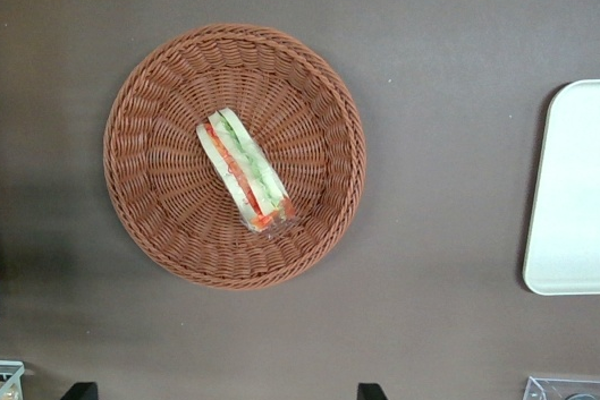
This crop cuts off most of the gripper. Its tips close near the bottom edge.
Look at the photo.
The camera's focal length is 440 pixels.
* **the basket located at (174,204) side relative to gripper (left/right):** Left.
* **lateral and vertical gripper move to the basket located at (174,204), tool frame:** 10 cm to the left, 4 cm up.
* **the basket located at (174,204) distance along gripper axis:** 40 cm.
